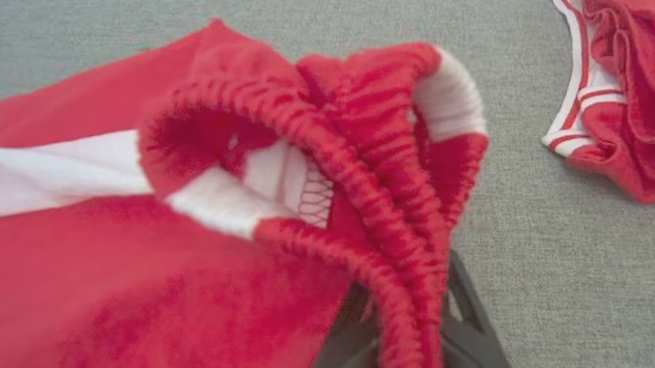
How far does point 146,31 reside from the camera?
0.258 m

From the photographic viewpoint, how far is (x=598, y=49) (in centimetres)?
20.0

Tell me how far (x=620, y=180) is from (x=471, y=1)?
146mm

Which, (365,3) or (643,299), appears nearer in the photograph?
(643,299)

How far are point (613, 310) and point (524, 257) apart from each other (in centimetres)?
3.4

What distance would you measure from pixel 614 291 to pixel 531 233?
3.4cm

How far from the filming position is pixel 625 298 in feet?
0.460

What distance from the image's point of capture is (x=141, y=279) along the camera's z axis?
5.57 inches

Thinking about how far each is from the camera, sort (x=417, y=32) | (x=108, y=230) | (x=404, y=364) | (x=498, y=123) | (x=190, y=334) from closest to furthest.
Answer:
(x=404, y=364), (x=190, y=334), (x=108, y=230), (x=498, y=123), (x=417, y=32)

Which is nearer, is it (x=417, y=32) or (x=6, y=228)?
(x=6, y=228)

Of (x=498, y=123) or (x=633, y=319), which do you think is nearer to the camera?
(x=633, y=319)

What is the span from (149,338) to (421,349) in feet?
0.296

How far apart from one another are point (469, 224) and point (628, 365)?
68 mm

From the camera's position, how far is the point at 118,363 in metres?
0.134

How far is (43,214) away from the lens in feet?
0.536

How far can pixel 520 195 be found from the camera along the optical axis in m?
0.169

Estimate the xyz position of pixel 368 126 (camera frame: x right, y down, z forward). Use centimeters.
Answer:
(0.7, -1.0, 8.6)

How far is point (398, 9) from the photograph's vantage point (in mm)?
257

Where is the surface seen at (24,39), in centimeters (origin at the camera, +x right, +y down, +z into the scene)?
(-14.5, -7.0, 26.3)

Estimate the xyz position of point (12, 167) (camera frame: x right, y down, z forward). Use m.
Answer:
(-0.093, -0.004, 0.162)

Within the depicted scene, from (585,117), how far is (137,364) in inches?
6.81

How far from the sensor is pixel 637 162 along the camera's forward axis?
156 millimetres

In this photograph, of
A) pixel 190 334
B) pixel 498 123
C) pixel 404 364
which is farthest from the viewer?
pixel 498 123
